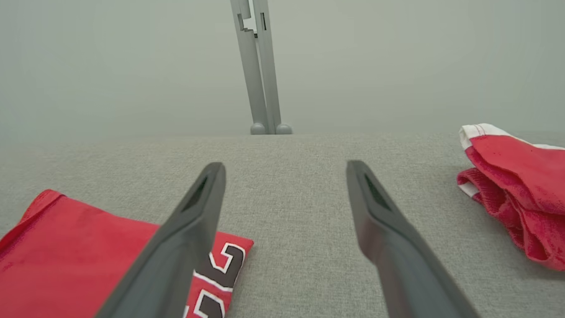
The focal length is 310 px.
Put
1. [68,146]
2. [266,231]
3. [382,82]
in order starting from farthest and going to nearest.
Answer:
1. [382,82]
2. [68,146]
3. [266,231]

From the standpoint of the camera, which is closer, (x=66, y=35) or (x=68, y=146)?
(x=68, y=146)

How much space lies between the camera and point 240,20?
0.655 meters

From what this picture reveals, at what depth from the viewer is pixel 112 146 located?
491 millimetres

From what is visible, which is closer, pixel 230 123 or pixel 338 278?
pixel 338 278

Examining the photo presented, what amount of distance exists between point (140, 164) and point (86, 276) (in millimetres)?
223

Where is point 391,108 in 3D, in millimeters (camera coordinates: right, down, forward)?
(249, -115, 697)

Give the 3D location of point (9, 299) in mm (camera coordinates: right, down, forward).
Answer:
(-185, 96, 199)

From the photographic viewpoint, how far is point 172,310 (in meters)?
0.066

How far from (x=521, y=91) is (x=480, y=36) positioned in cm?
15.3

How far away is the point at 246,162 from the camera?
1.298ft

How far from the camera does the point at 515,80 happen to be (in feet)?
2.027

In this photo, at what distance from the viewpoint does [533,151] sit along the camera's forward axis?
273 mm

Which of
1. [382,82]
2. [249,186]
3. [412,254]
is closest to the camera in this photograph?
[412,254]

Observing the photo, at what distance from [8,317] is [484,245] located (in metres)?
0.351

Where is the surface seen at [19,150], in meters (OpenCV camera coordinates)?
(-0.473, -0.015, 0.526)

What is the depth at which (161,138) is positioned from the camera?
0.494 m

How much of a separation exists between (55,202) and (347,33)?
1.885 feet

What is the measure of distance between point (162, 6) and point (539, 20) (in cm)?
76.1

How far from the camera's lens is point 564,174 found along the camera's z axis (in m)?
0.252

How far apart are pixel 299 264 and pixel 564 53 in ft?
2.238
